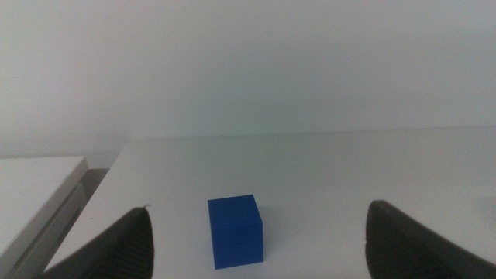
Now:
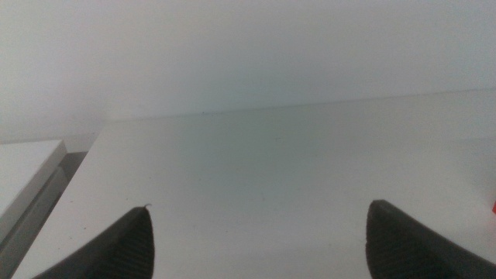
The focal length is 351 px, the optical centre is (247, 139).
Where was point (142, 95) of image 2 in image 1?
[164, 116]
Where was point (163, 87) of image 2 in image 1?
[184, 108]
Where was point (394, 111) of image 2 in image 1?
[414, 141]
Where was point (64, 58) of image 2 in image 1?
[92, 78]
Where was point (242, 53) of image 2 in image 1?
[263, 79]
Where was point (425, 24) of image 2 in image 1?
[446, 56]
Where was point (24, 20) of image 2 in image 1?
[57, 41]
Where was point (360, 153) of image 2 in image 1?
[380, 183]
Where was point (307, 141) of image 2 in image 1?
[325, 168]
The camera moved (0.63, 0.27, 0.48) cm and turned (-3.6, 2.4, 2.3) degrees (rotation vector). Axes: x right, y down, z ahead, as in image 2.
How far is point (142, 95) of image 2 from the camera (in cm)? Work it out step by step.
Same point in image 1: (164, 116)
Lens distortion: small
With the camera's turn undone = (164, 116) rotated by (3.6, -2.4, -2.3) degrees = (146, 97)
Disparity in x = 146 − 142 = 4 px, too small to triangulate
Depth ≈ 60.1 cm
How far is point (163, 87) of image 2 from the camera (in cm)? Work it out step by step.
Same point in image 1: (184, 108)
Lens distortion: small
With the camera's turn undone = (184, 108) rotated by (3.6, -2.4, -2.3) degrees = (167, 88)
Disparity in x = 167 − 163 = 4 px, too small to triangulate
Depth ≈ 59.6 cm
